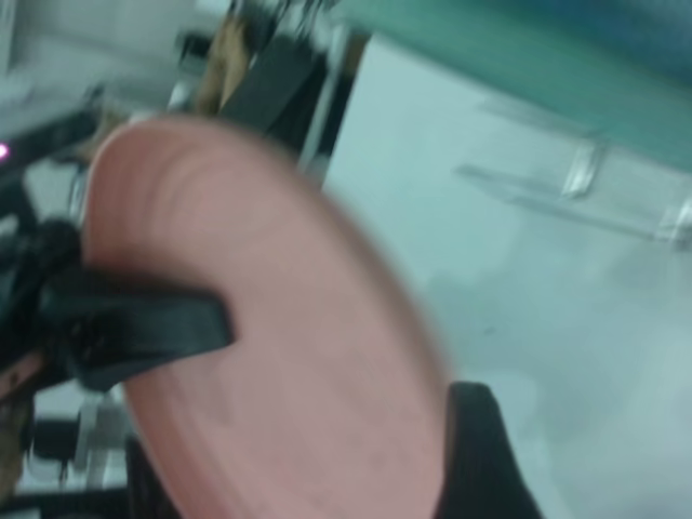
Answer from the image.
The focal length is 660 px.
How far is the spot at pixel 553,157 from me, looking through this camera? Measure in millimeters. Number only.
434
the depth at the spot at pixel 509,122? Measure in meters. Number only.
0.48
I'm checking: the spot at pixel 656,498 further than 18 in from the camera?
Nope.
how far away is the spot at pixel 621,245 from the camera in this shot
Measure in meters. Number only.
0.37
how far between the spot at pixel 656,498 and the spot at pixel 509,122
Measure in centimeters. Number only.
27
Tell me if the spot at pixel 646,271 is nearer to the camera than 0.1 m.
Nope.
